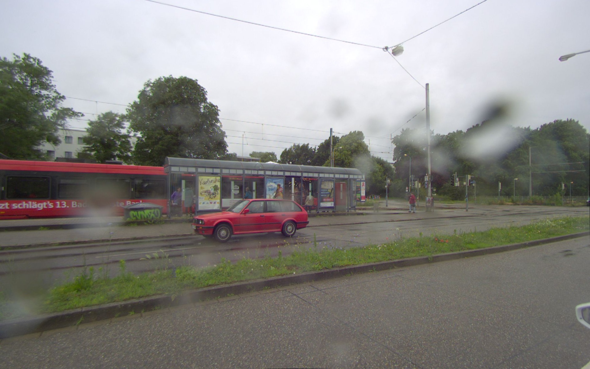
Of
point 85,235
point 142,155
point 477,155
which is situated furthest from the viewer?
point 477,155

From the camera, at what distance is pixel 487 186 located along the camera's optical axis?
64.7 m

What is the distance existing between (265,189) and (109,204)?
958 cm

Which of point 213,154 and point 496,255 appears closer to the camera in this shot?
point 496,255

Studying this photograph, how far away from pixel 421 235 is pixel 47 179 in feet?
63.7

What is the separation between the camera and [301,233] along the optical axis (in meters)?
11.7

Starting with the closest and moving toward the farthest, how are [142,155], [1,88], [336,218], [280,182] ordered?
1. [336,218]
2. [280,182]
3. [1,88]
4. [142,155]

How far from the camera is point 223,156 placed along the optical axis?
167 feet

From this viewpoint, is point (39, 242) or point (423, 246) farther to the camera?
point (39, 242)

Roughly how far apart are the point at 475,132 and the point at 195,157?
58.1 metres

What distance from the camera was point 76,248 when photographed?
17409 millimetres

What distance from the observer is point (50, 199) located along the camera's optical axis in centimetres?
1693

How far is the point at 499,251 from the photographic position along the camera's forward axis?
7.26 metres

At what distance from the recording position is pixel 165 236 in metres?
11.2

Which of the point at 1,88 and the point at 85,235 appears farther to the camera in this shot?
the point at 1,88

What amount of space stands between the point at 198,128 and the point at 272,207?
40743mm

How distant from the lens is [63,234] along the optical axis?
1074cm

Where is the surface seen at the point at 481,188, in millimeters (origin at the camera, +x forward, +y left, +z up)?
(64865, -39490, -238)

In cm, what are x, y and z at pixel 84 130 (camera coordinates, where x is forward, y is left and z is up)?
(6018, 4226, 1079)

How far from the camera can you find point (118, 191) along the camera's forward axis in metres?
18.7

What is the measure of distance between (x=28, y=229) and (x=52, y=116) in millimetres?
50766

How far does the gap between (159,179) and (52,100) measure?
39.3 meters

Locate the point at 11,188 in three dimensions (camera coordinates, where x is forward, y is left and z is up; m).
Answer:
(17.95, 16.97, -0.13)
